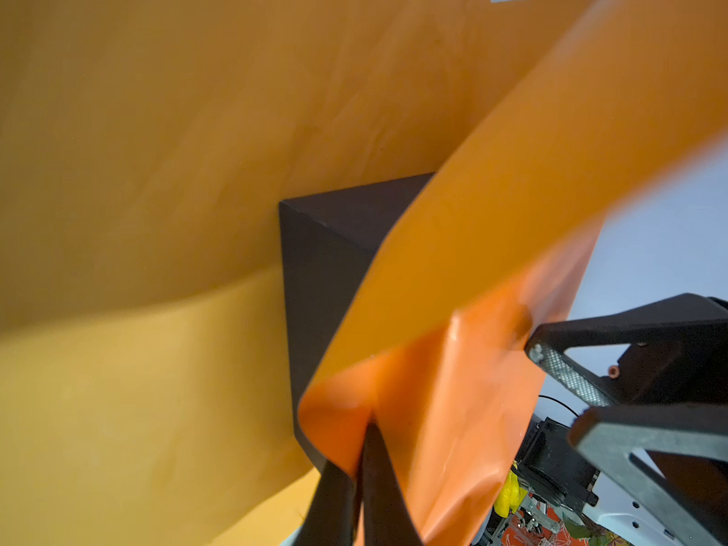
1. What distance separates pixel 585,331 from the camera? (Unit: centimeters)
roughly 13.1 cm
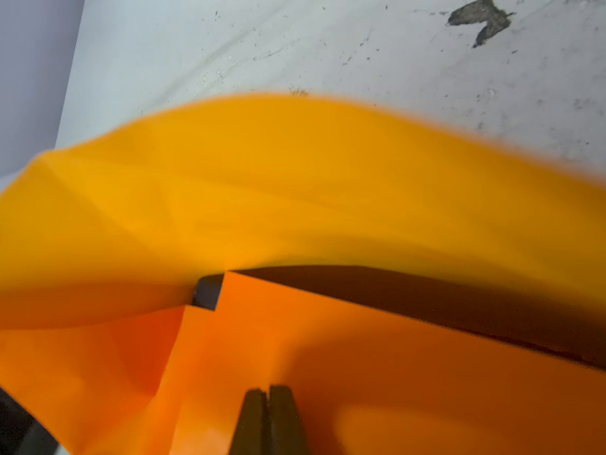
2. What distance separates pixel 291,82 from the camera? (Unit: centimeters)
roughly 27.0 cm
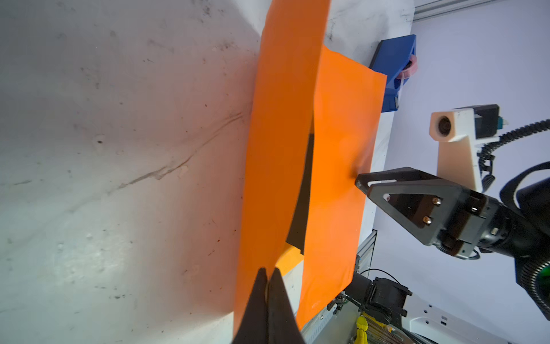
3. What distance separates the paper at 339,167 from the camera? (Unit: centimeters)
roughly 21.9 cm
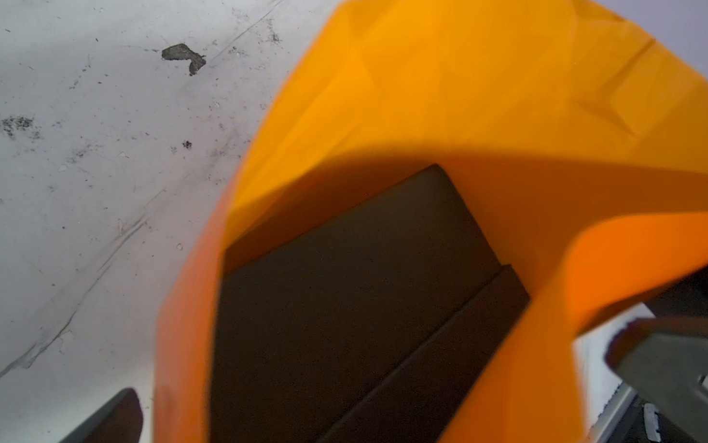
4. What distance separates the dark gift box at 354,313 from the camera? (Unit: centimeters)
roughly 11.2 cm
